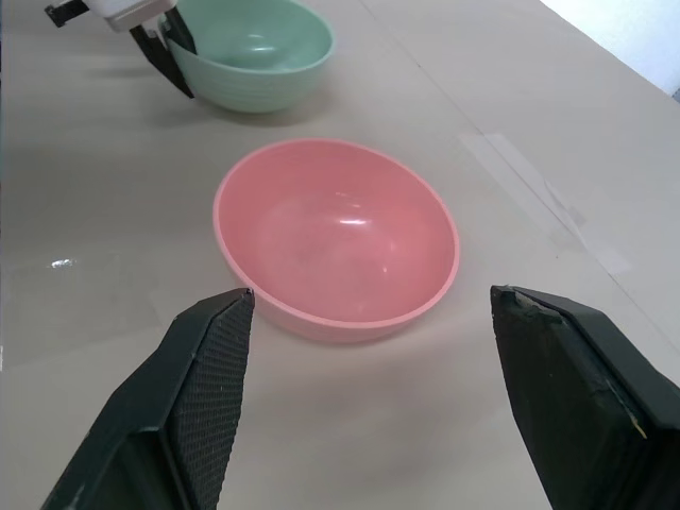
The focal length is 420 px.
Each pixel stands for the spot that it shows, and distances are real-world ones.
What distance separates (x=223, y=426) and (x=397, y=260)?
210 mm

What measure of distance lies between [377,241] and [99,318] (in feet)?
0.561

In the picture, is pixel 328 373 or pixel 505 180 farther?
pixel 505 180

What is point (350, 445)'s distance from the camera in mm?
207

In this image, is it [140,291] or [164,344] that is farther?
[140,291]

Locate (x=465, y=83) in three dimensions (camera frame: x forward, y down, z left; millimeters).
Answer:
(471, -193, -148)

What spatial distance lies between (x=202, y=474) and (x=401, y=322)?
5.88 inches

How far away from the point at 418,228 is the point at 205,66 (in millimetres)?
183

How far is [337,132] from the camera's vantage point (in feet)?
1.169

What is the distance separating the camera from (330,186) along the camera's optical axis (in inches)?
11.11

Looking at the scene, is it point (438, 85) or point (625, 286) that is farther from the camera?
point (438, 85)

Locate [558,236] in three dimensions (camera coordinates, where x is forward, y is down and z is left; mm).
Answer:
(348, -15, -187)

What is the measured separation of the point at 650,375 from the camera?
6.1cm

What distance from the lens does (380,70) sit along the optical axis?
0.440m

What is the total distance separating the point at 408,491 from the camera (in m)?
0.201

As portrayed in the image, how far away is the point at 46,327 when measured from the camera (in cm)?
20.9

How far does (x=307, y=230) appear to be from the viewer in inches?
10.89

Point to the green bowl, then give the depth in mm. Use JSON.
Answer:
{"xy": [260, 48], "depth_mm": 369}
